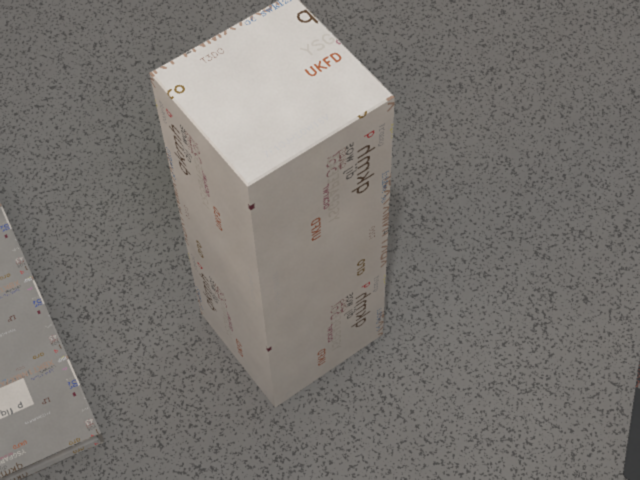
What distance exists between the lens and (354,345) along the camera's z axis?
2.031 feet

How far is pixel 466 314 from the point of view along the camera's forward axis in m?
0.638

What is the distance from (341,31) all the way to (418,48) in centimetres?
4.7

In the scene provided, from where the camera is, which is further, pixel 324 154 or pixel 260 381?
pixel 260 381

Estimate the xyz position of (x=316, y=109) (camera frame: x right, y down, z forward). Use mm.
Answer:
(-1, -49, 463)

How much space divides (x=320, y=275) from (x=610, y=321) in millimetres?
179

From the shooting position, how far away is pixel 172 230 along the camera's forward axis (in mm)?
669

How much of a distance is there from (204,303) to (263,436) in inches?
2.85

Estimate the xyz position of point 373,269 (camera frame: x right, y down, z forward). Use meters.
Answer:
(0.024, 0.014, 0.568)

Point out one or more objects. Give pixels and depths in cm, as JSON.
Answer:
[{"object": "box", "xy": [281, 191], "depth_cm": 46.4}]

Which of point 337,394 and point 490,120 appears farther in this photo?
point 490,120

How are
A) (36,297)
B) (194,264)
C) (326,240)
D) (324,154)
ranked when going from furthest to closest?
1. (36,297)
2. (194,264)
3. (326,240)
4. (324,154)

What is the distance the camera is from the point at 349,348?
61.8 cm

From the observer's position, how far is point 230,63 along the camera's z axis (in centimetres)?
47.6

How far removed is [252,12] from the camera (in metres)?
0.749

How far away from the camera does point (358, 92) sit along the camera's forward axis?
0.467 m

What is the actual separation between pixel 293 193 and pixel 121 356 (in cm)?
19.8

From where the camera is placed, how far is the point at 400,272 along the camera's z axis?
652mm
